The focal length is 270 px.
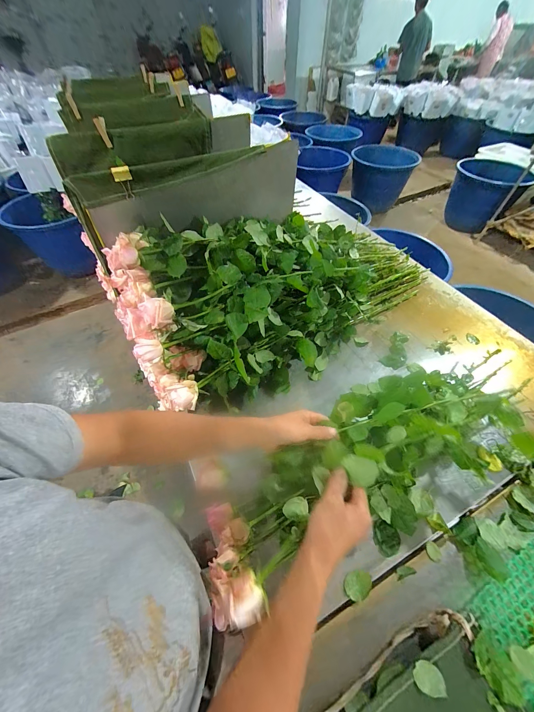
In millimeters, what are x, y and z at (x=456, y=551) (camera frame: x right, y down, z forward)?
(343, 353, 481)

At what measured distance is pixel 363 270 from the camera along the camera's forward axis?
75.4cm

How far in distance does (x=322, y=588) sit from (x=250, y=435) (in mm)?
202

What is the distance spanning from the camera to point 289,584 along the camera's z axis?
316mm

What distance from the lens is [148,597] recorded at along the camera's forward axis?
0.907 ft

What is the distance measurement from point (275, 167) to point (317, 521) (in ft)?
2.451

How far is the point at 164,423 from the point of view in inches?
15.54

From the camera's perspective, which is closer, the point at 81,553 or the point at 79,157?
the point at 81,553

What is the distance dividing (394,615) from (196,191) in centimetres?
92.8

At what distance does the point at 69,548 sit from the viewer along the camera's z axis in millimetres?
210

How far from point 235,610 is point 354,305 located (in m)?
0.659

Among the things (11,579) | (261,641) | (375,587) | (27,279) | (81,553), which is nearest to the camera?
(11,579)

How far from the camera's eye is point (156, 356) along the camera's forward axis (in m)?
0.486

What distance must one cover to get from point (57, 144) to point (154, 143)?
0.749 ft

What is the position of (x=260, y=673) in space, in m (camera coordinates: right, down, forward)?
(-0.007, 0.321, 0.269)

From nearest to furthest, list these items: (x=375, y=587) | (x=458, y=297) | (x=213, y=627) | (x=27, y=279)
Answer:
(x=213, y=627), (x=375, y=587), (x=458, y=297), (x=27, y=279)

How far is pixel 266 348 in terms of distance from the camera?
645mm

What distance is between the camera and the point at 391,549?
0.474 m

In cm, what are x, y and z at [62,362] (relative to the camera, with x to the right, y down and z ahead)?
(-132.5, 4.2, 172.3)

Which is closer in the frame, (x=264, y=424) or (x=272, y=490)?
(x=264, y=424)

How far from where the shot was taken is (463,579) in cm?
46.0

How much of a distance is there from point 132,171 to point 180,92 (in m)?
0.740

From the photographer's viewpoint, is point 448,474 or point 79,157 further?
point 79,157
